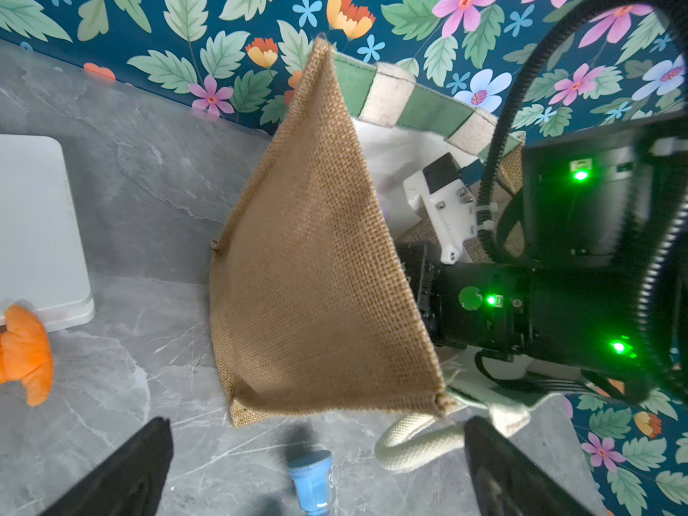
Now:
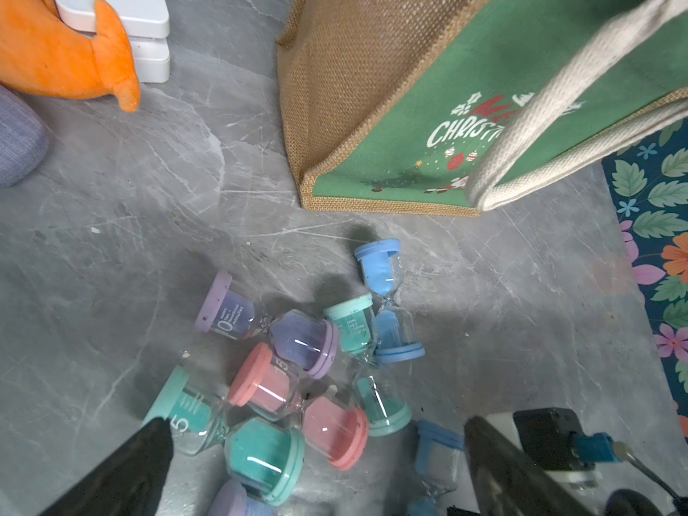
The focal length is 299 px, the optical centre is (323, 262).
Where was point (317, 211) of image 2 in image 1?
[249, 423]
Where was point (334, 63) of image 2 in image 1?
[251, 344]
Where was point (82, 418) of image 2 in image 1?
out of view
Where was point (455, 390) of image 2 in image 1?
out of view
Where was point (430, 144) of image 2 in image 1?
hidden
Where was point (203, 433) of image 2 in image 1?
out of view
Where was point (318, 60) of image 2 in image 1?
[238, 330]
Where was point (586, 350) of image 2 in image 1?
hidden
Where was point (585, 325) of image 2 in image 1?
hidden
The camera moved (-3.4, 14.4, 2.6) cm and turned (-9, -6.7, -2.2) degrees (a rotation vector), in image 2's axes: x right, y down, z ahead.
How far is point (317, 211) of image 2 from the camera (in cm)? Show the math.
Match in image 1: (249, 423)
Lens distortion: small, but non-square pixels can throw off triangulation
Depth by eye ~ 29.3 cm
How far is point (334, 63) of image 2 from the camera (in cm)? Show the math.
Match in image 1: (251, 344)
Lens distortion: small, but non-square pixels can throw off triangulation
Depth by eye ~ 20.0 cm
